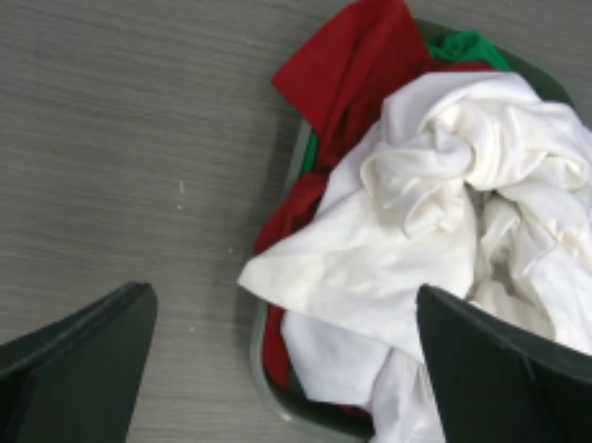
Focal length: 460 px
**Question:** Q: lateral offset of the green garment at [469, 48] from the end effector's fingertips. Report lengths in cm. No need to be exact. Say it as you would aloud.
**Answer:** fifteen centimetres to the right

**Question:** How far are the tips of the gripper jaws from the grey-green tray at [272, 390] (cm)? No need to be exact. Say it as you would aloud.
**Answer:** twenty-one centimetres

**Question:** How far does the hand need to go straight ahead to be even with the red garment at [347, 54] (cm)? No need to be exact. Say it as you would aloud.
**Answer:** twenty-five centimetres

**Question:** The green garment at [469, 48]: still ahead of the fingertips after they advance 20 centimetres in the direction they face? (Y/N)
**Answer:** Y

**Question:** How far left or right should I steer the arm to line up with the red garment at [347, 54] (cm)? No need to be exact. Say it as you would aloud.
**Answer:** four centimetres to the right

